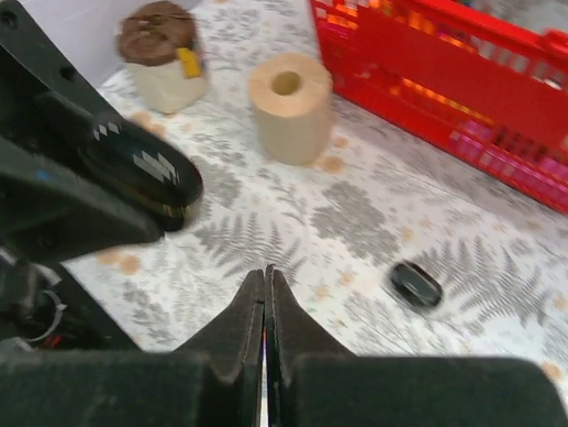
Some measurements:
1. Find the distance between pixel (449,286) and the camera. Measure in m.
~0.515 metres
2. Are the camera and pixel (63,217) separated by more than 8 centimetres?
yes
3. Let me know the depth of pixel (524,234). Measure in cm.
~53.4 centimetres
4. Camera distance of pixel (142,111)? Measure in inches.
~27.4 inches
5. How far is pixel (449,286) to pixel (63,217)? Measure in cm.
~44.9 centimetres
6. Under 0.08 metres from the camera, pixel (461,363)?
yes
